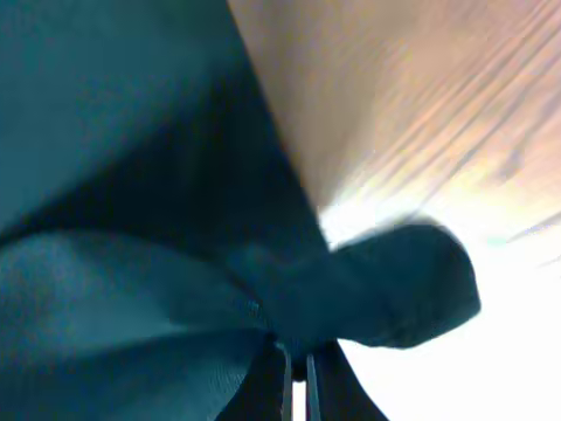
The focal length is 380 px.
1. Please tell me the depth of the spot at pixel (26,68) as seen from the camera.
Roughly 24.6 cm.
2. From the camera, how far is the cloth near (102,234)?
Roughly 26.2 cm.
3. Checking: how far is the spot at pixel (539,75) from my camera right now?
Roughly 20.2 cm.
4. So how far is the cloth near (102,234) from the spot at pixel (124,372)?
Roughly 10.0 cm.
